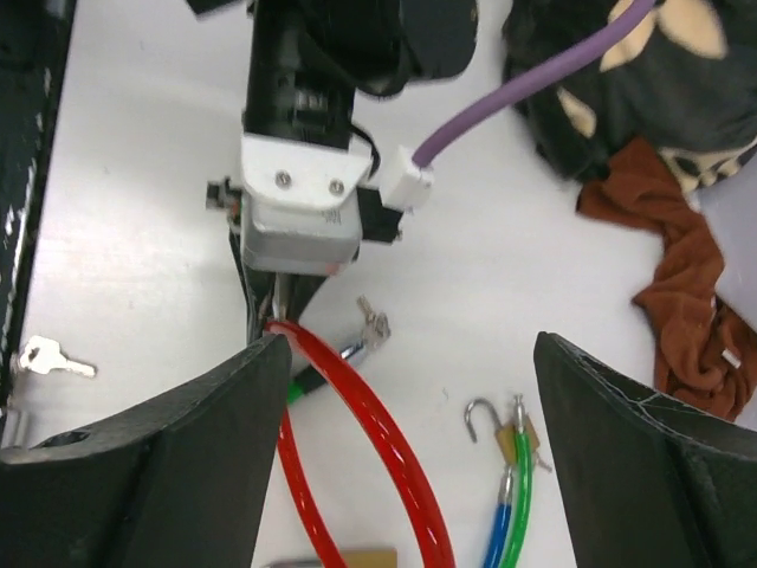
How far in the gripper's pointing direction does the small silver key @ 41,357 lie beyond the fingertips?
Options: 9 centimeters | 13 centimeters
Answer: 9 centimeters
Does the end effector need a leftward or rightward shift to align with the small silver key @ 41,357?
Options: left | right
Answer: left
